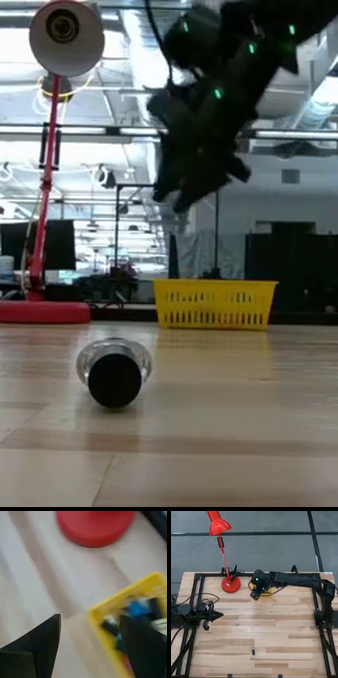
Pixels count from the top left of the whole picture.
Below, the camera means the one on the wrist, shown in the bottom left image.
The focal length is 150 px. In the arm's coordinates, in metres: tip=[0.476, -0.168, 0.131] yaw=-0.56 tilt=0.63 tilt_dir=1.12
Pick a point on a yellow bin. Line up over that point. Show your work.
Yellow bin: at (160, 590)
Spot straight below the gripper: (90, 630)
Offset right in the image ~ 0.098 m
Offset up in the image ~ 0.052 m
Image right, in the arm's axes = (cos(yaw), sin(yaw)) = (cos(-0.56), sin(-0.56)) = (0.847, -0.531)
Image up, in the arm's axes = (-sin(yaw), cos(yaw)) = (0.531, 0.847)
Move = offset right * image right + offset up * image up = 0.098 * (0.847, -0.531) + 0.052 * (0.531, 0.847) = (0.111, -0.008) m
New position = tip + move = (0.476, -0.168) + (0.111, -0.008) = (0.587, -0.176) m
Length of the move = sqrt(0.111**2 + (-0.008)**2) = 0.111 m
Lined up already (within 0.02 m)? 0.111 >= 0.02, so no
